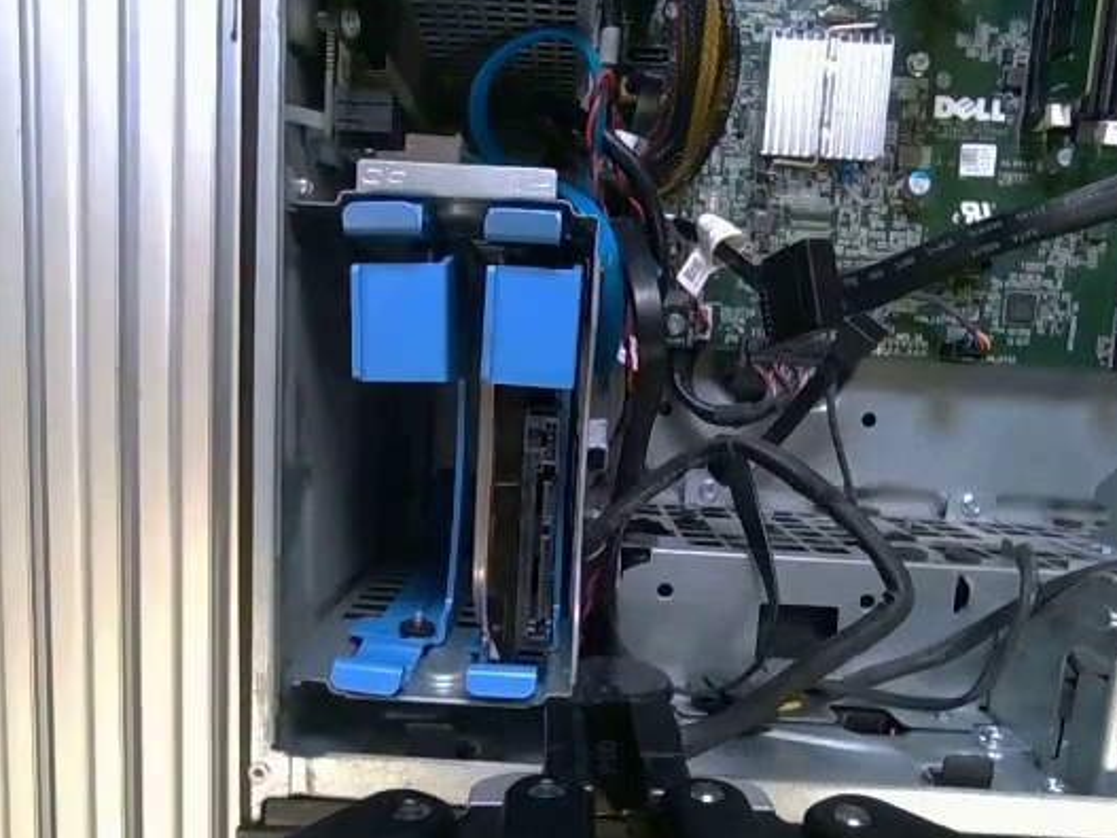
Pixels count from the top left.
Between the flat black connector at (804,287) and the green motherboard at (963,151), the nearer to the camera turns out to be the flat black connector.
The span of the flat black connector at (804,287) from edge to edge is 0.5 in.
